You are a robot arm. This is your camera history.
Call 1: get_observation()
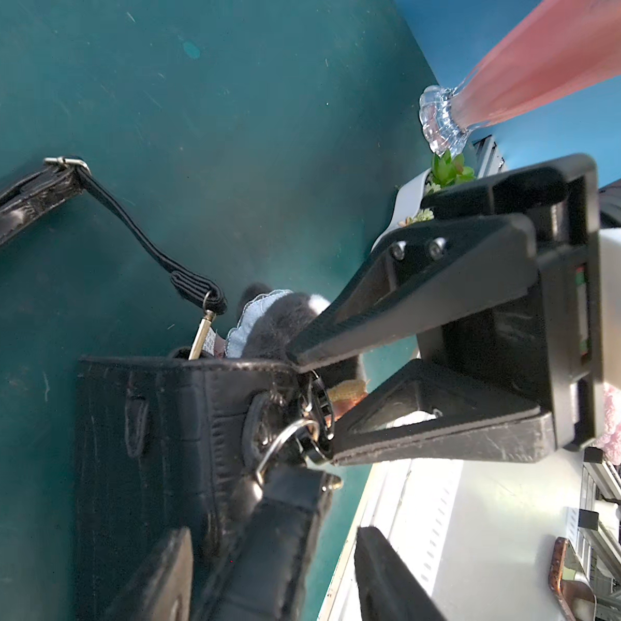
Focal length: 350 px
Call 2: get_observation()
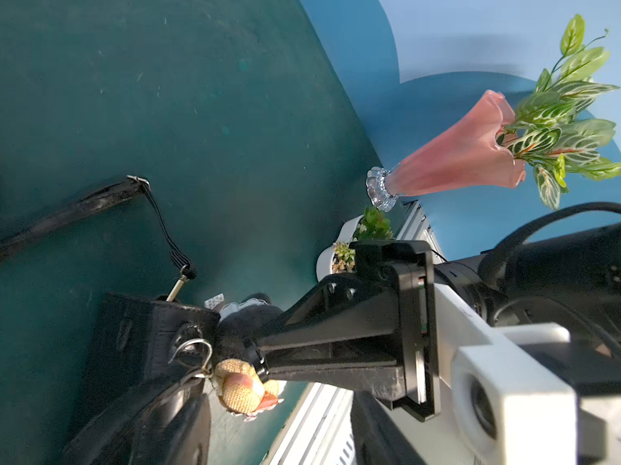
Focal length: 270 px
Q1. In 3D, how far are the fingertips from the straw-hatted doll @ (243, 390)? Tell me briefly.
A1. 0.066 m in a straight line.

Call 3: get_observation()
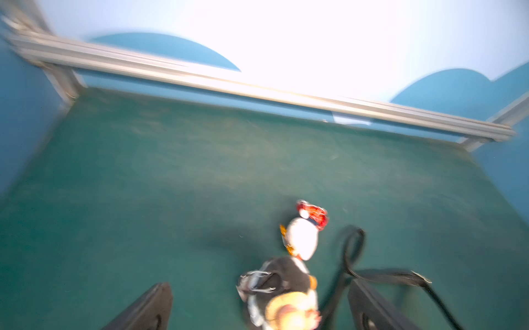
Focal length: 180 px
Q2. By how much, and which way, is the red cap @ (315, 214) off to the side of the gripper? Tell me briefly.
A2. From here, 0.084 m to the right.

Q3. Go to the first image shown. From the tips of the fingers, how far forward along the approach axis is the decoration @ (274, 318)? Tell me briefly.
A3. Close to 0.106 m.

